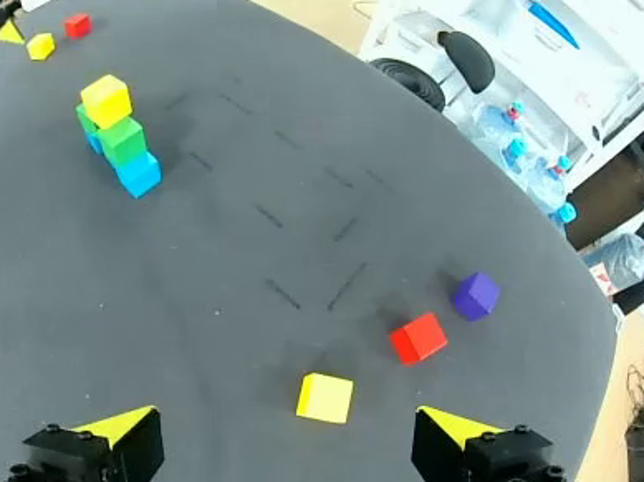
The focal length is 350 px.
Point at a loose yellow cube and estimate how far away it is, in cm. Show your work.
Position in the image: (323, 398)
Edge pixels: (320, 419), (329, 375)
Size in the image = √((329 − 320)² + (419 − 375)²) = 45 px
Actual size ≈ 3.1 cm
Distance from the camera = focal length × actual size ÷ size in the image = 350 × 3.1 ÷ 45 = 24.1 cm
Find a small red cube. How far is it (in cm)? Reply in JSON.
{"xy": [418, 338], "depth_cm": 25.9}
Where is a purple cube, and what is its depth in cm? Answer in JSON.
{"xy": [472, 297], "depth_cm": 28.4}
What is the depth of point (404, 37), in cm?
118.0
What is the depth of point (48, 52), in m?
0.325
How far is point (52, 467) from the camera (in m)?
0.057
